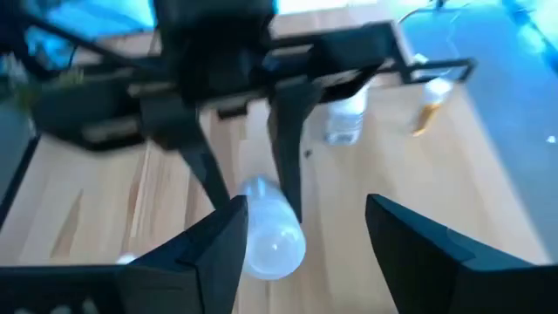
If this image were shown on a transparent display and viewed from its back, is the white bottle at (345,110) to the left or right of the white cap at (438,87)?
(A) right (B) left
A
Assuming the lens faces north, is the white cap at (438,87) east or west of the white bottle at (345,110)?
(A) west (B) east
B
